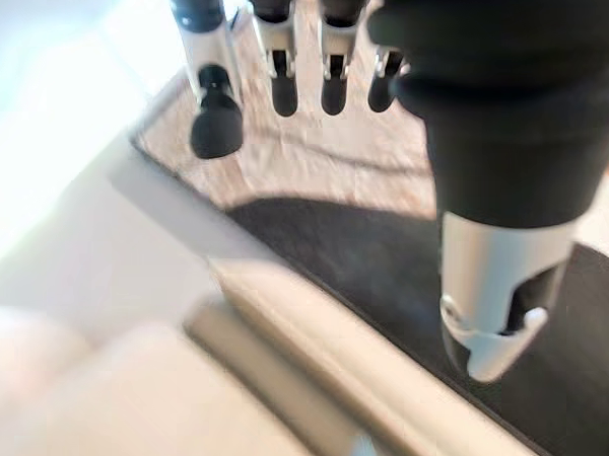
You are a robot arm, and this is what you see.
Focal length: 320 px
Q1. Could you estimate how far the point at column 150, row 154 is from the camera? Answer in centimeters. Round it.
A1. 89

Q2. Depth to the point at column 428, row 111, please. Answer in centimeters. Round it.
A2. 6

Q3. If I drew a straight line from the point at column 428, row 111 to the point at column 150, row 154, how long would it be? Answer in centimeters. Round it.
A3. 96

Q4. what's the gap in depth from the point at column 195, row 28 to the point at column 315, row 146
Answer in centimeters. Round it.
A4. 66

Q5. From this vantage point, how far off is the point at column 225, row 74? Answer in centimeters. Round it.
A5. 11

